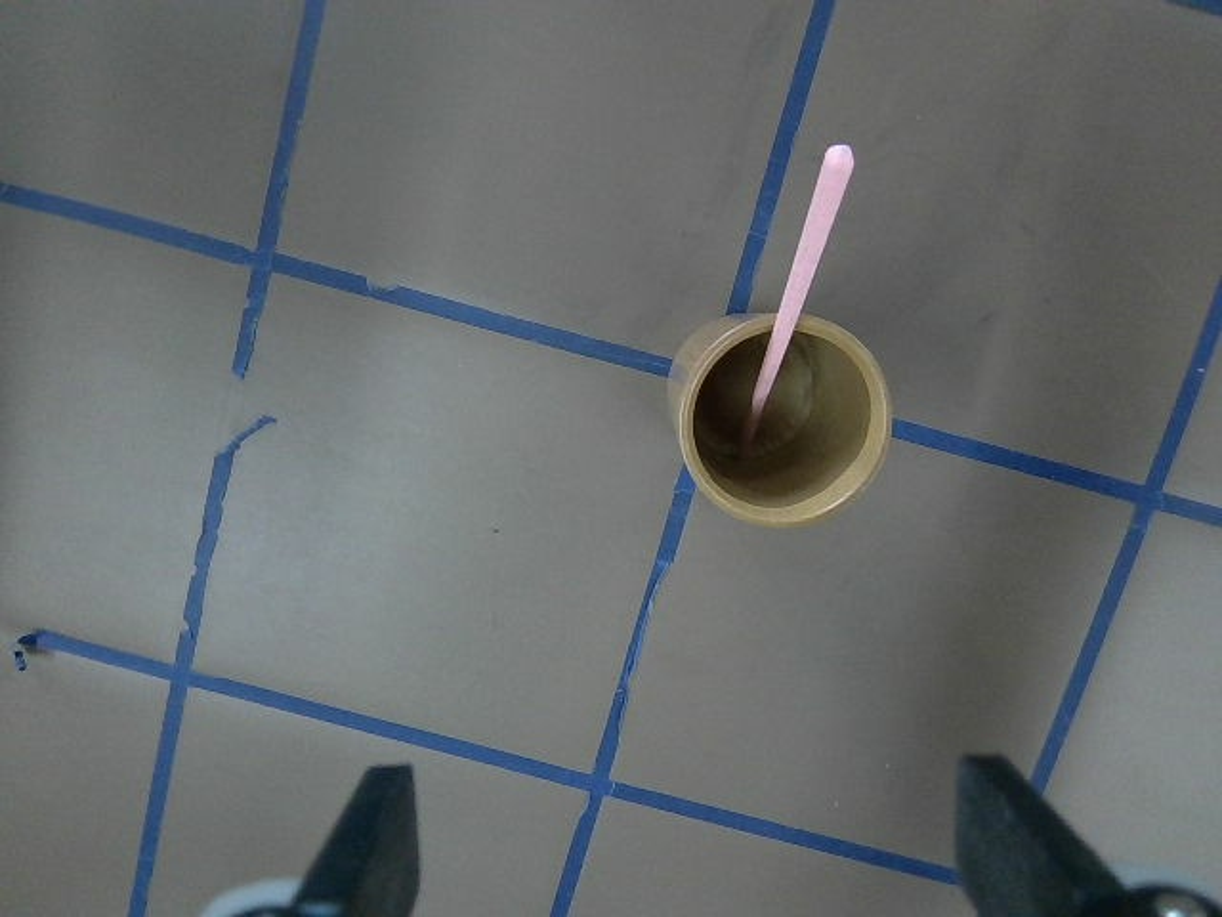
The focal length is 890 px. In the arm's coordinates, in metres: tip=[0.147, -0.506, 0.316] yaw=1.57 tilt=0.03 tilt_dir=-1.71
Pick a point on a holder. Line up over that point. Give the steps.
Holder: at (783, 430)
Where the gripper would land: (654, 502)
Gap right in the picture ≈ 0.066 m
Gap up in the picture ≈ 0.038 m
Picture right, in the arm's axes = (cos(yaw), sin(yaw)) = (cos(1.57), sin(1.57)) = (0.001, 1.000)
Picture up, in the arm's axes = (-sin(yaw), cos(yaw)) = (-1.000, 0.001)
Move = gap right × picture right + gap up × picture up = 0.066 × (0.001, 1.000) + 0.038 × (-1.000, 0.001) = (-0.038, 0.066) m
New position = tip + move = (0.147, -0.506) + (-0.038, 0.066) = (0.109, -0.440) m
Distance to move = √((-0.038)² + 0.066²) = 0.076 m
Lined up already (within 0.02 m)? 0.076 ≥ 0.02, so no
